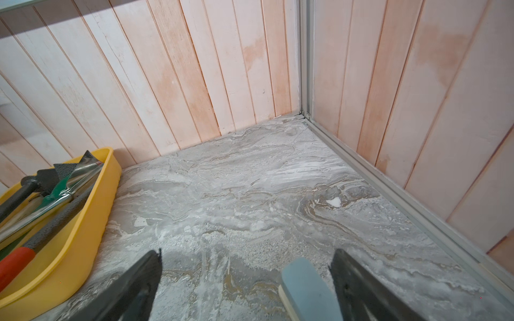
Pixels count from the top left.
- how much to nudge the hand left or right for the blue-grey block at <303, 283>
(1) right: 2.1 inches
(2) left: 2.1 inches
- 1
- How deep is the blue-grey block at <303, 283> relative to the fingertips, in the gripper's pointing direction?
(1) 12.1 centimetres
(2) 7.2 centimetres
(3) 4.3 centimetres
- 3
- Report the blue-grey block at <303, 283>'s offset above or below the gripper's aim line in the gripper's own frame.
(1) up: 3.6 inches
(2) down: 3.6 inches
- 2
